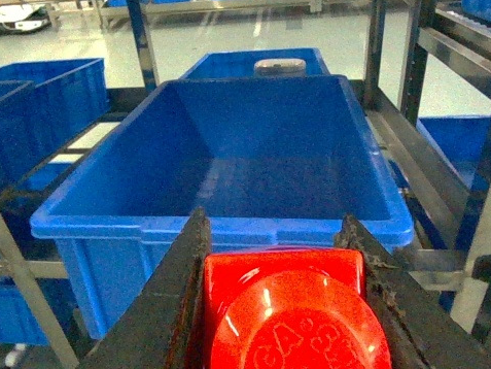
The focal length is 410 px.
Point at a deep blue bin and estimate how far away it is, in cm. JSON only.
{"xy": [239, 153], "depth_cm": 84.0}
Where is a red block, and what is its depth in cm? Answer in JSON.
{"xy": [285, 312], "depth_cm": 6.6}
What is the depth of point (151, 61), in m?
1.19
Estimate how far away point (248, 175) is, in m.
0.78
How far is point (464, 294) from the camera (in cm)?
55.6
